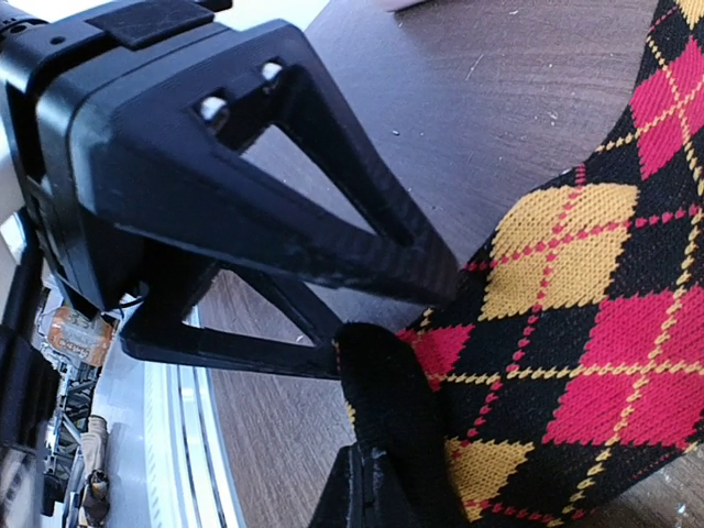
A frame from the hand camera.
[INFO] the argyle sock separation from fingertips: 6 cm
